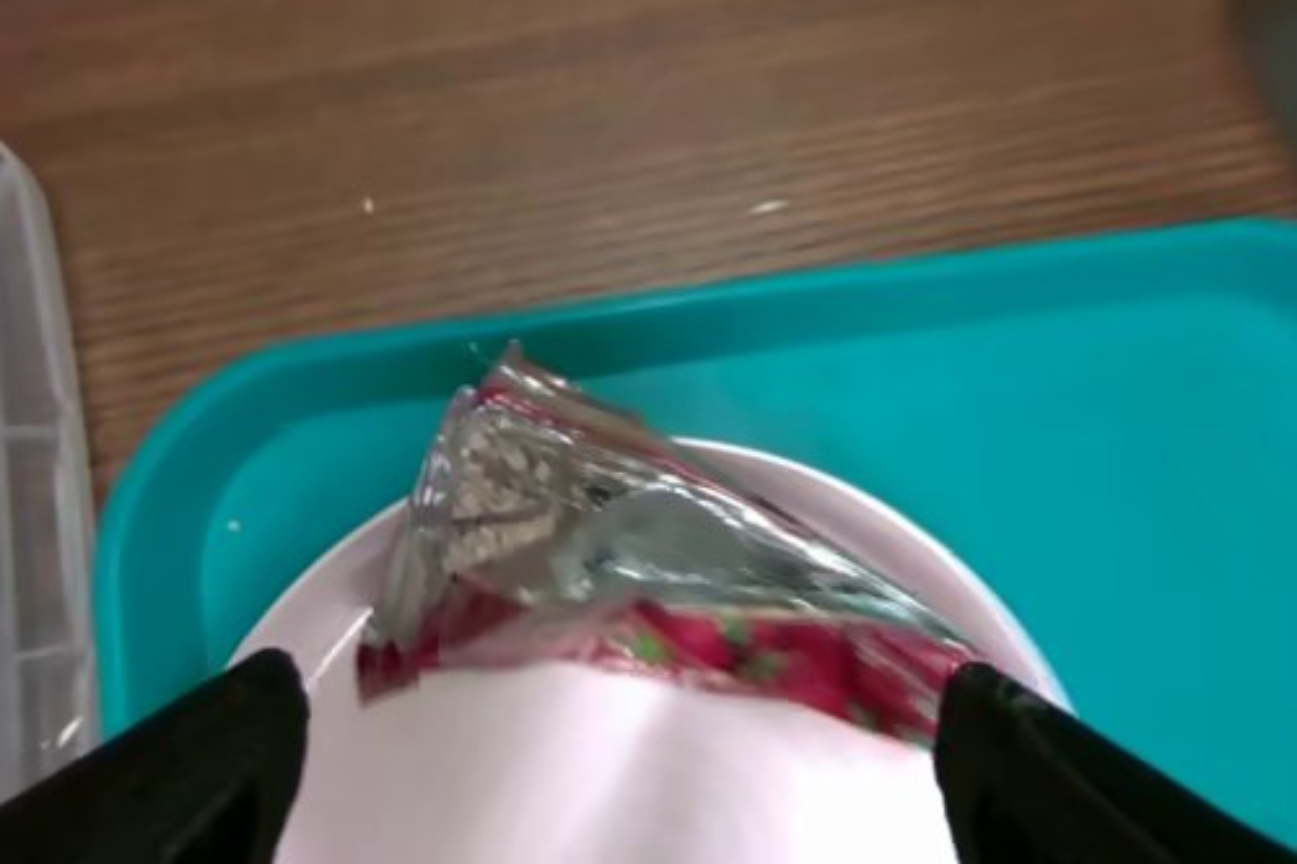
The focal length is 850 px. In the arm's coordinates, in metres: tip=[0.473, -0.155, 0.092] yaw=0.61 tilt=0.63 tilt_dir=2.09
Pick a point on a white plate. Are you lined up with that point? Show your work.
White plate: pixel (649, 748)
Where the gripper would land if lowered vertically: (595, 632)
Error right in the image ≈ 0.013 m
Error up in the image ≈ -0.025 m
Image right, in the arm's axes = (cos(yaw), sin(yaw)) = (cos(0.61), sin(0.61)) = (0.820, 0.573)
Image up, in the arm's axes = (-sin(yaw), cos(yaw)) = (-0.573, 0.820)
Move = error right × image right + error up × image up = 0.013 × (0.820, 0.573) + (-0.025) × (-0.573, 0.820) = (0.025, -0.013) m
New position = tip + move = (0.473, -0.155) + (0.025, -0.013) = (0.498, -0.168) m
Distance to move = √(0.025² + (-0.013)²) = 0.028 m
Lined up (within 0.02 m)? 0.028 ≥ 0.02, so no
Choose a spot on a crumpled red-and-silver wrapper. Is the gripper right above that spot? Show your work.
Crumpled red-and-silver wrapper: pixel (623, 553)
Where the gripper would land if lowered vertically: (595, 632)
Error right in the image ≈ 0.004 m
Error up in the image ≈ 0.015 m
Image right, in the arm's axes = (cos(yaw), sin(yaw)) = (cos(0.61), sin(0.61)) = (0.820, 0.573)
Image up, in the arm's axes = (-sin(yaw), cos(yaw)) = (-0.573, 0.820)
Move = error right × image right + error up × image up = 0.004 × (0.820, 0.573) + 0.015 × (-0.573, 0.820) = (-0.005, 0.015) m
New position = tip + move = (0.473, -0.155) + (-0.005, 0.015) = (0.468, -0.140) m
Distance to move = √((-0.005)² + 0.015²) = 0.016 m
Lined up (within 0.02 m)? 0.016 < 0.02, so yes
